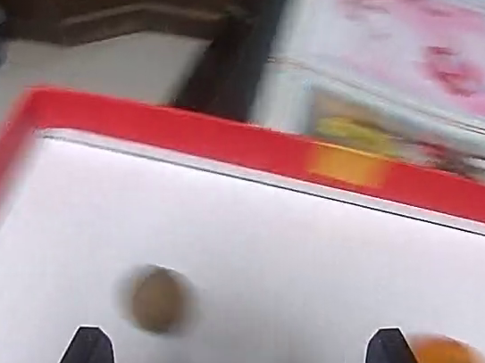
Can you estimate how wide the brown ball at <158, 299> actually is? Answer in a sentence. The breadth of the brown ball at <158, 299> is about 20 millimetres.
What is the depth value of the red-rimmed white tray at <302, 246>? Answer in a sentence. Seen from the camera, the red-rimmed white tray at <302, 246> lies at a depth of 219 millimetres.
